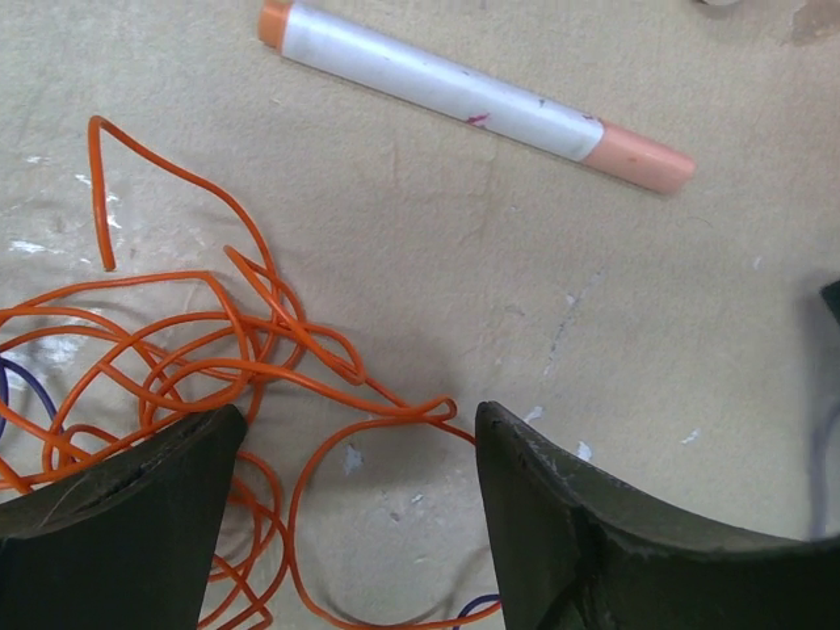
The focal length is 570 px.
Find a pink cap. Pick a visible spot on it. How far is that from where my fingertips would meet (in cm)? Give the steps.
Where the fingertips would meet: pixel (352, 416), depth ≈ 14.8 cm
Pink cap: pixel (626, 156), depth ≈ 15.4 cm
Forward = object depth - fingertip depth = 15.4 - 14.8 = 0.6 cm
Right of the fingertips ≈ 7.5 cm
Down from the fingertips ≈ -7.0 cm
Total distance = √(forward² + right² + down²) = √(0.6² + 7.5² + (-7.0)²) = 10.3 cm
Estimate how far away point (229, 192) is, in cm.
14.7
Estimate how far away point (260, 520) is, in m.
0.16
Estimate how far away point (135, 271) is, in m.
0.14
